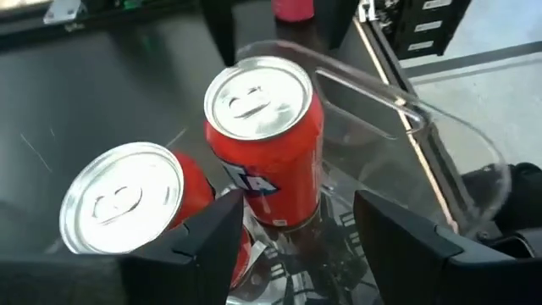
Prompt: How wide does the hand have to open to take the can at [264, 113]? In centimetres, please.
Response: 5.4 centimetres wide.

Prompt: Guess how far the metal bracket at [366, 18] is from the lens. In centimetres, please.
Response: The camera is 34.8 centimetres from the metal bracket at [366, 18].

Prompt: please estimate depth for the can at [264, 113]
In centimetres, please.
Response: It's 12.1 centimetres away.

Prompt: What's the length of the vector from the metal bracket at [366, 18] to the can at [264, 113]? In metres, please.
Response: That's roughly 0.302 metres.

